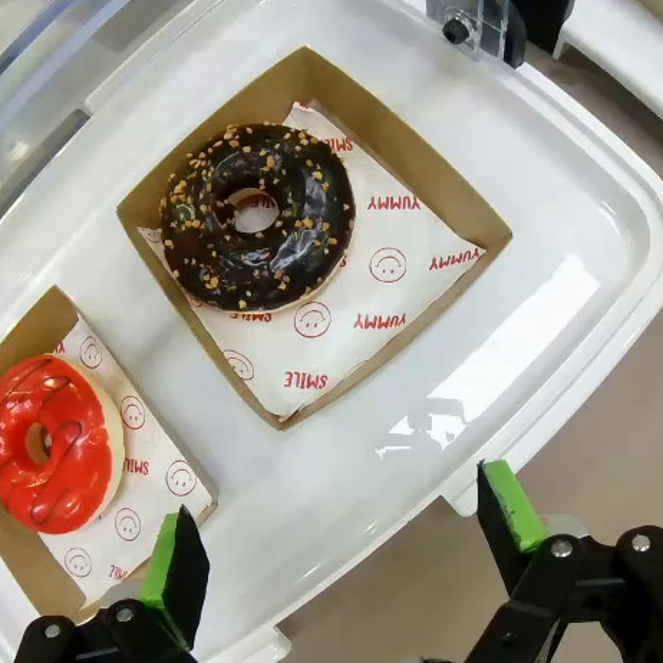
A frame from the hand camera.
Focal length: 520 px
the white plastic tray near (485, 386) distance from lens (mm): 223
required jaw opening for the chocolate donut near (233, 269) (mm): 88
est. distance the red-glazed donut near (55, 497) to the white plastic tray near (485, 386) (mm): 214
